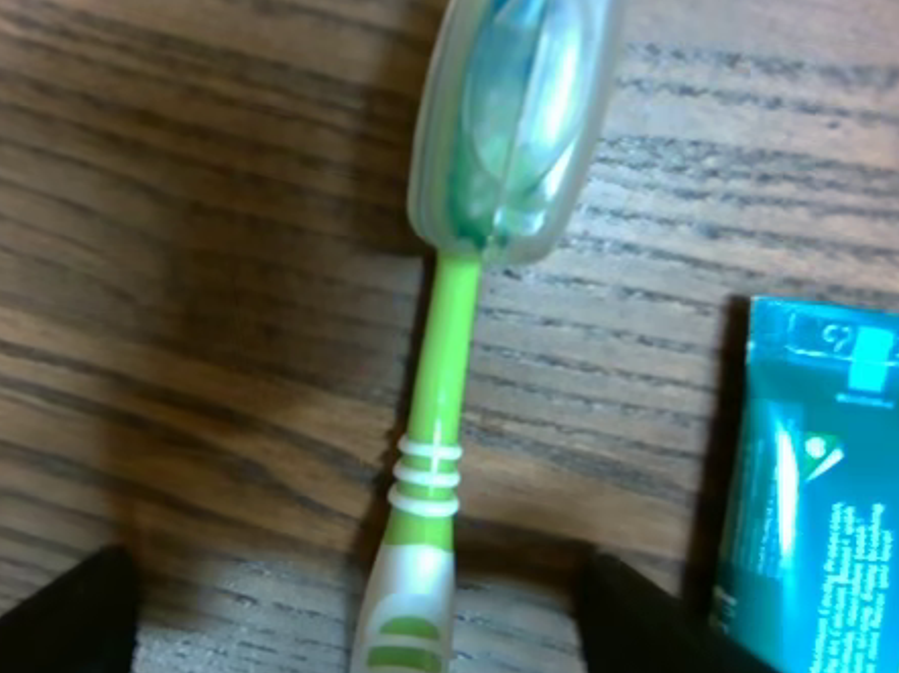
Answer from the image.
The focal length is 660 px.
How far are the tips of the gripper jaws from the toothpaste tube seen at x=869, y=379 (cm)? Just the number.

7.3

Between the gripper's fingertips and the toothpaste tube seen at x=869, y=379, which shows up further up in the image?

the toothpaste tube seen at x=869, y=379

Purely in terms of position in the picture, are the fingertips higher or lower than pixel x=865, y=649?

higher

